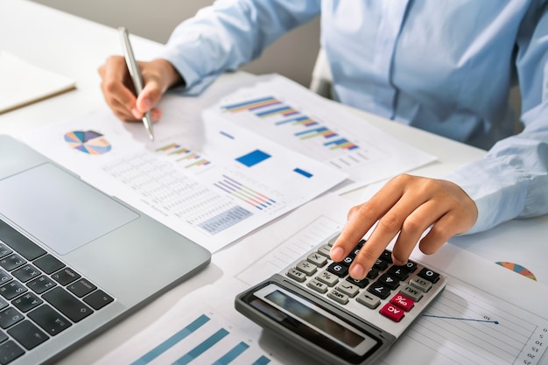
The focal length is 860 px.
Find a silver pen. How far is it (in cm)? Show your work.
Position in the image: (135, 75)
Endpoints: (121, 26), (152, 140)
Size in pixels = sqrt((152 - 121)^2 + (140 - 26)^2) = 118 px
True size: about 11.9 cm
Depth = focal length * true size / size in pixels = 860 * 11.9 / 118 = 86.7 cm
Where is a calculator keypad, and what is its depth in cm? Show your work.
Position in the image: (369, 290)
Endpoints: (287, 270), (431, 298)
Size in pixels = sqrt((431 - 287)^2 + (298 - 270)^2) = 147 px
True size: about 11.0 cm
Depth = focal length * true size / size in pixels = 860 * 11.0 / 147 = 64.4 cm
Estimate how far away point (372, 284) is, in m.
0.649
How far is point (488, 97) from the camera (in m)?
1.006
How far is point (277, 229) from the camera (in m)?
0.721
